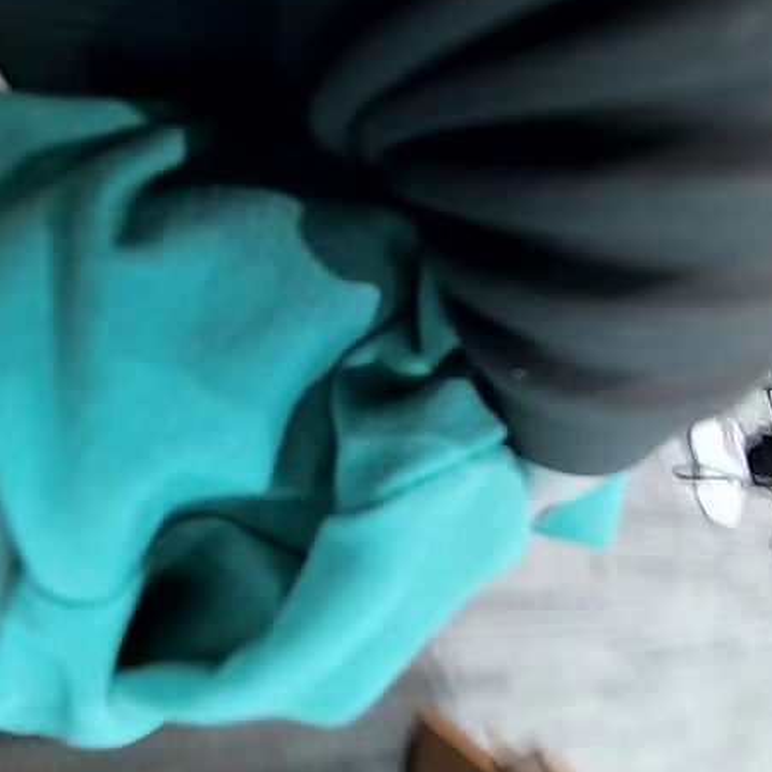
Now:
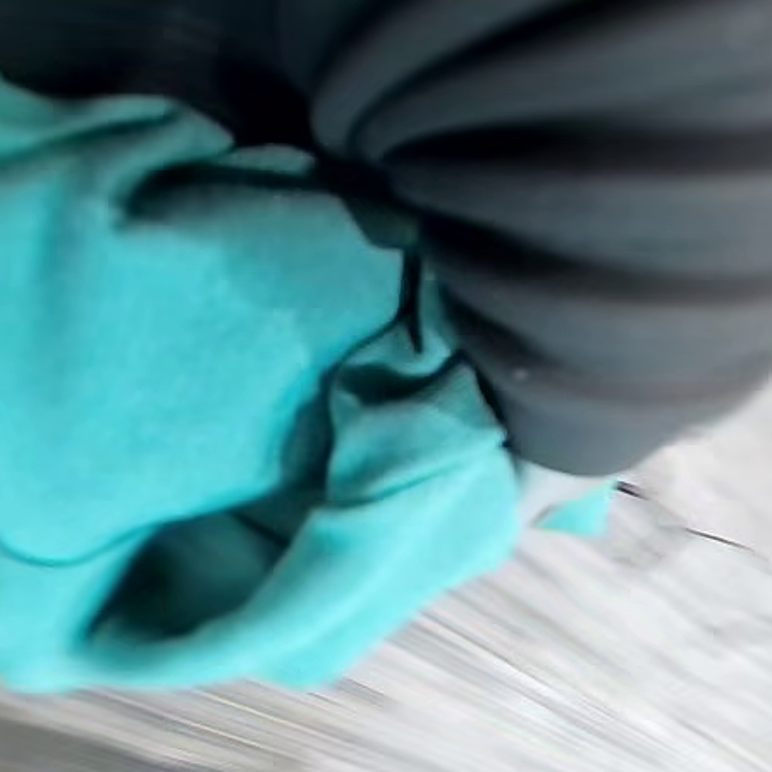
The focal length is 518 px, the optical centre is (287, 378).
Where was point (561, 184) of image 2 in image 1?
on the gripper
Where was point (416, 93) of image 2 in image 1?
on the gripper
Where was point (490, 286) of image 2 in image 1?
on the gripper
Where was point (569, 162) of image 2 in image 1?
on the gripper
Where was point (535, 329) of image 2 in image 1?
on the gripper
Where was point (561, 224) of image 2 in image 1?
on the gripper
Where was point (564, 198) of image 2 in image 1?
on the gripper
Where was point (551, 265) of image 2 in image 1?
on the gripper
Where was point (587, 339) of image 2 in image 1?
on the gripper
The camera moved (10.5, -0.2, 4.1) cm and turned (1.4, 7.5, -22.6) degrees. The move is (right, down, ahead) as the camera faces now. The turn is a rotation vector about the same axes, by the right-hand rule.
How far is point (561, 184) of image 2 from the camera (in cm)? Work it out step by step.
In image 1: it moves with the camera, so can't triangulate
Depth by eye ≈ 6.8 cm
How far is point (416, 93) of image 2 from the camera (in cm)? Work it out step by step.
In image 1: it moves with the camera, so can't triangulate
Depth by eye ≈ 7.3 cm
